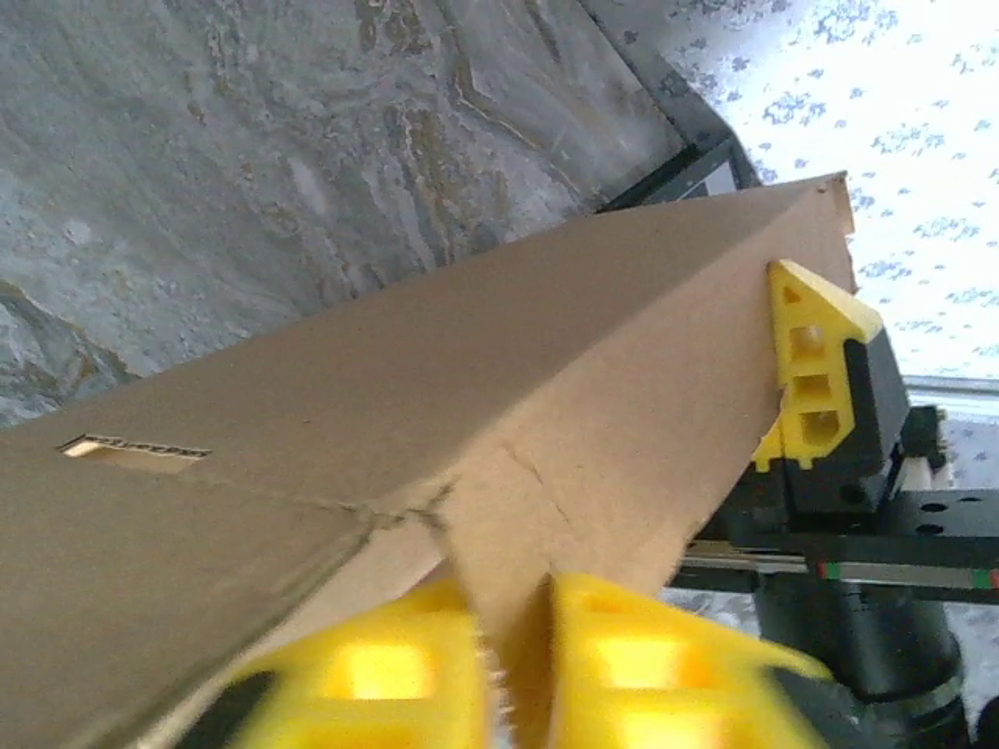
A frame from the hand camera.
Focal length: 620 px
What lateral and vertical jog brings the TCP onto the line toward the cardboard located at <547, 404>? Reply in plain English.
The sideways and vertical offset from the gripper's axis to the cardboard located at <547, 404> is 0.5 centimeters to the right and 2.5 centimeters up.
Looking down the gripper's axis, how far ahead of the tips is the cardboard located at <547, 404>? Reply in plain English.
The forward distance from the fingertips along the tool axis to the cardboard located at <547, 404> is 1.8 centimeters.
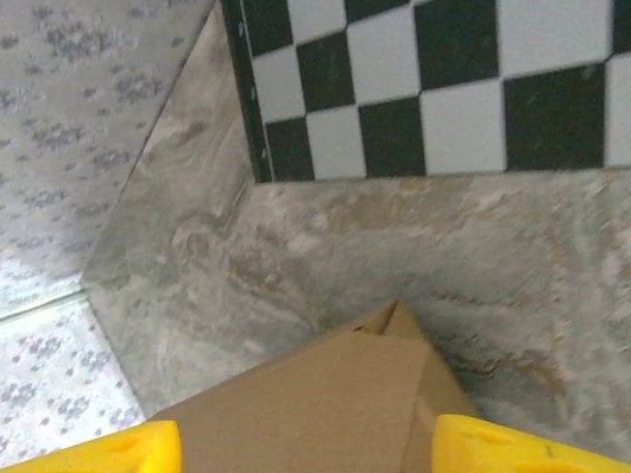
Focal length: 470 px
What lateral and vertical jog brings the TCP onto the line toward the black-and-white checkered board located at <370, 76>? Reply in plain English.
The sideways and vertical offset from the gripper's axis to the black-and-white checkered board located at <370, 76> is 3.5 centimeters to the right and 5.8 centimeters up.
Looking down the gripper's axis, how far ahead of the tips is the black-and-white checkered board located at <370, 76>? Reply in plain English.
The forward distance from the fingertips along the tool axis to the black-and-white checkered board located at <370, 76> is 19.1 centimeters.
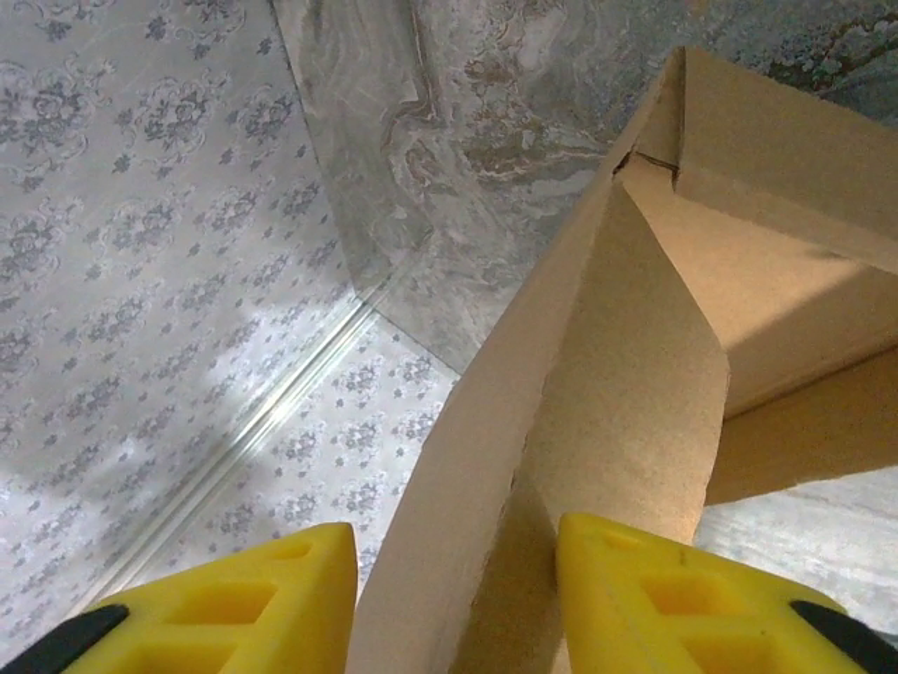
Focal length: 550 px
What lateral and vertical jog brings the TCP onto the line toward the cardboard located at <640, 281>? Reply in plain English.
The sideways and vertical offset from the gripper's axis to the cardboard located at <640, 281> is 4.3 centimeters to the right and 2.9 centimeters up.
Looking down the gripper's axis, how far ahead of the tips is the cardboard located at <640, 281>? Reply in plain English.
The forward distance from the fingertips along the tool axis to the cardboard located at <640, 281> is 5.1 centimeters.
